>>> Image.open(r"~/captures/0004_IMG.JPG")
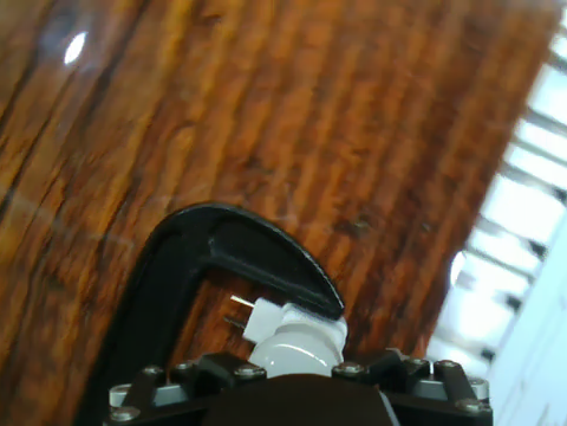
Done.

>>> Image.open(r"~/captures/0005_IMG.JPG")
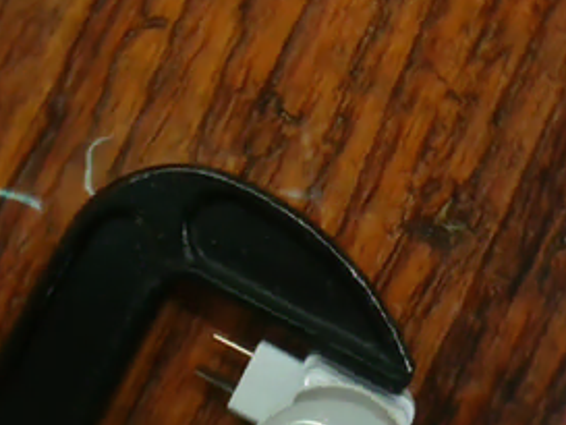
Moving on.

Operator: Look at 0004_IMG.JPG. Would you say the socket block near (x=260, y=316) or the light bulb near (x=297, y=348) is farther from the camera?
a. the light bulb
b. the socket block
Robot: b
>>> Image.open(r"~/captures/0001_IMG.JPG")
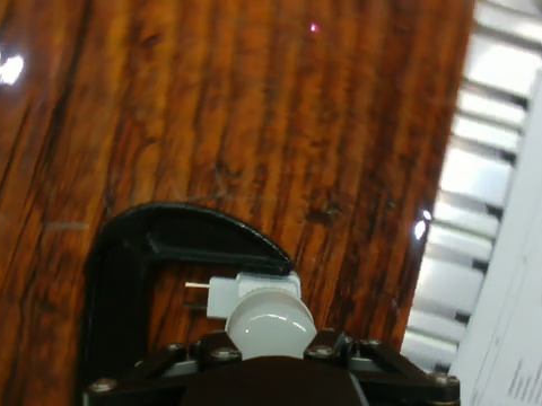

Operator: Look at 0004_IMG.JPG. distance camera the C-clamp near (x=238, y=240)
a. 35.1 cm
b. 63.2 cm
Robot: a
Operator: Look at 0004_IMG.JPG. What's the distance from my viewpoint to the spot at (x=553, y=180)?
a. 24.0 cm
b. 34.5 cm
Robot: b
